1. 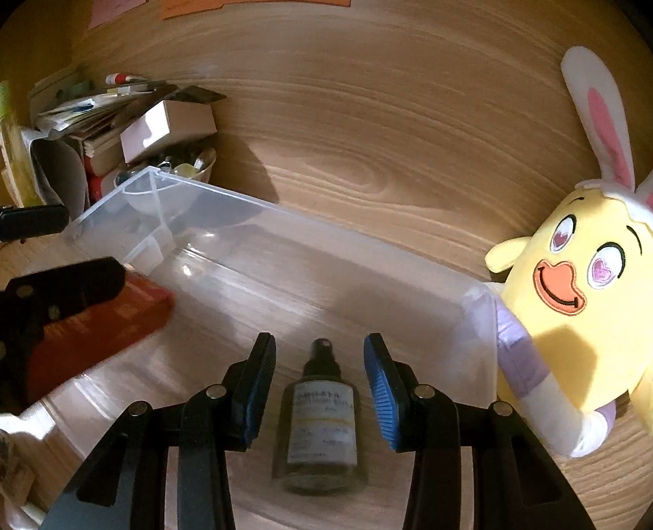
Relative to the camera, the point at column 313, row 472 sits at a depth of 7 centimeters.
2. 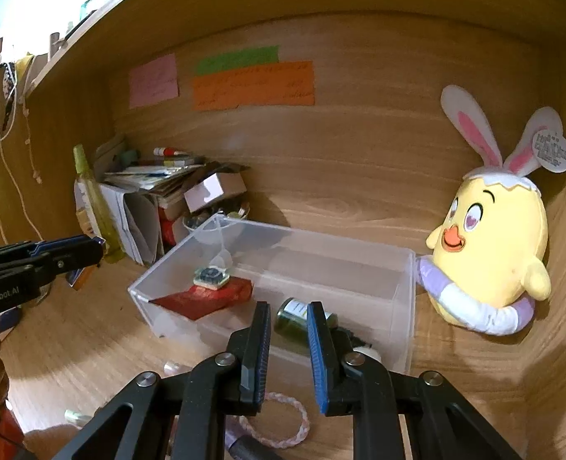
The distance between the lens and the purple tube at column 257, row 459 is 13 centimeters.
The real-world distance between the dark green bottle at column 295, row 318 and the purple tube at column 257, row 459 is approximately 13 centimeters.
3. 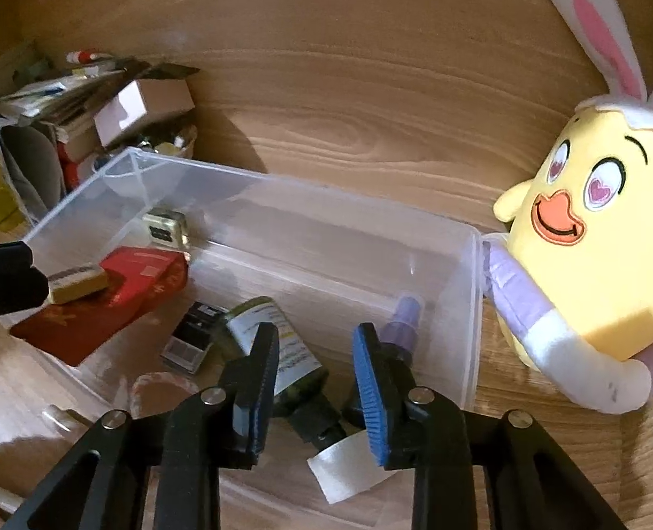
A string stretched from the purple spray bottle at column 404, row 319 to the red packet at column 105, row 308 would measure 17 centimeters.
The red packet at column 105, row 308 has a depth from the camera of 15 centimeters.
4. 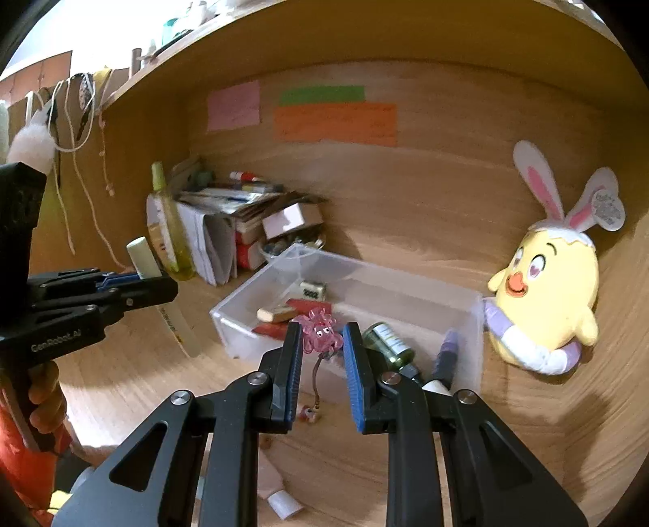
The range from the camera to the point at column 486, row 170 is 26 centimeters.
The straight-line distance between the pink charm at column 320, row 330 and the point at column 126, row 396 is 28 centimeters.
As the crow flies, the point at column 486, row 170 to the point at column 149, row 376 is 52 centimeters.
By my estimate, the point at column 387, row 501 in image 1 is 11 centimeters from the camera.
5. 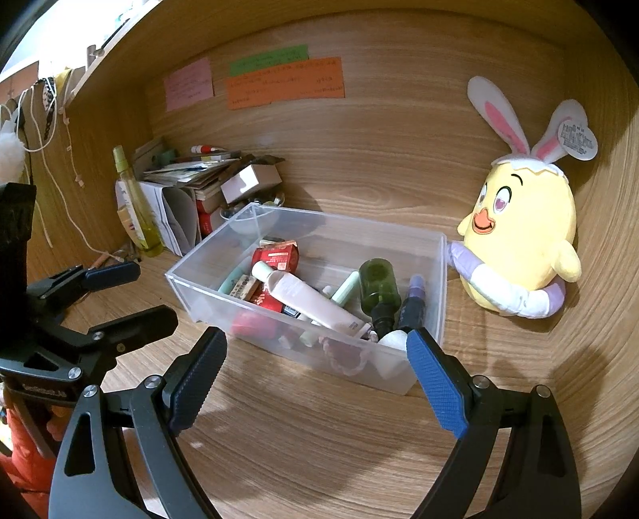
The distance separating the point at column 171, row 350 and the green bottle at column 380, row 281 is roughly 25 centimeters.
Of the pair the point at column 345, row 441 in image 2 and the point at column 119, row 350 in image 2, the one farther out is the point at column 119, row 350 in image 2.
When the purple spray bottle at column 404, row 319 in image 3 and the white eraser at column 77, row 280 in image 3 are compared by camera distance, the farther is the purple spray bottle.
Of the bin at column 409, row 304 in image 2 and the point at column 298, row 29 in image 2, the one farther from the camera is the point at column 298, row 29 in image 2.
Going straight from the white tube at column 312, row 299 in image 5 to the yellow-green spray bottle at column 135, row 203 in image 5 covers 35 centimeters.
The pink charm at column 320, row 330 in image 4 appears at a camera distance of 13 centimeters.
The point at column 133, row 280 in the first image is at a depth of 14 centimeters.
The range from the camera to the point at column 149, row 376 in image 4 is 24 centimeters.
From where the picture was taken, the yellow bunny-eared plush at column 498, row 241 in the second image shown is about 17 centimeters away.
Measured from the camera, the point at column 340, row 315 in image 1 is 19 centimeters away.
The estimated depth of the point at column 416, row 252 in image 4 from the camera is 38 centimeters.
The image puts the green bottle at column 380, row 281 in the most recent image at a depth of 25 centimeters.
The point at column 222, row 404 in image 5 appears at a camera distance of 19 centimeters.
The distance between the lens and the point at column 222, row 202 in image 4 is 35 centimeters.
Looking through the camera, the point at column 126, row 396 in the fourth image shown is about 21 centimeters away.
